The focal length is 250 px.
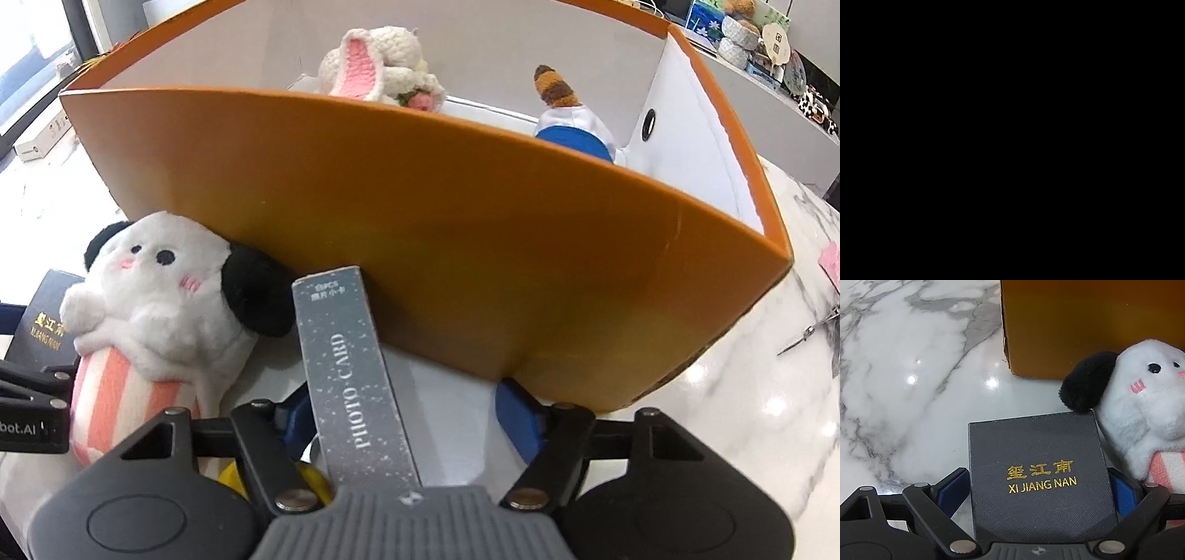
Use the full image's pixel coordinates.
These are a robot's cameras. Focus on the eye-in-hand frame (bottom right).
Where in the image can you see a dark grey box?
[1037,468]

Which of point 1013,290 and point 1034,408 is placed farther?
point 1034,408

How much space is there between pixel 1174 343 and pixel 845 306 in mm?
404

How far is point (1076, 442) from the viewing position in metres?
0.13

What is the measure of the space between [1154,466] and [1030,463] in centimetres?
6.2

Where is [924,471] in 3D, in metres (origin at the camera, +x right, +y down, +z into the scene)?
(-0.062, 0.036, 0.167)

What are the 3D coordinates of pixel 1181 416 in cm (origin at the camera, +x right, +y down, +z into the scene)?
(7.6, -0.1, 9.6)

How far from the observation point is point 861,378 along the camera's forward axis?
21.4 cm

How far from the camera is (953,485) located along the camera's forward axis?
4.63 inches

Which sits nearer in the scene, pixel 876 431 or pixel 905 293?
pixel 876 431

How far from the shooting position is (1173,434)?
9.7cm

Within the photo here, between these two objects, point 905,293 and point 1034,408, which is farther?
point 905,293

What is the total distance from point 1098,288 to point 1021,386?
0.317ft

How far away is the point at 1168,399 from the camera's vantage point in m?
0.10

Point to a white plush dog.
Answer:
(1166, 417)

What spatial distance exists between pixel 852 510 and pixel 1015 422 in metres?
0.09

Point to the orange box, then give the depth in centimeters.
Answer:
(1122, 302), 11.8 centimeters

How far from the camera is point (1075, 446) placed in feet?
0.41

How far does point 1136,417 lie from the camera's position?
110 mm

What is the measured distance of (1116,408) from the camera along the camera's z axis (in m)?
0.12
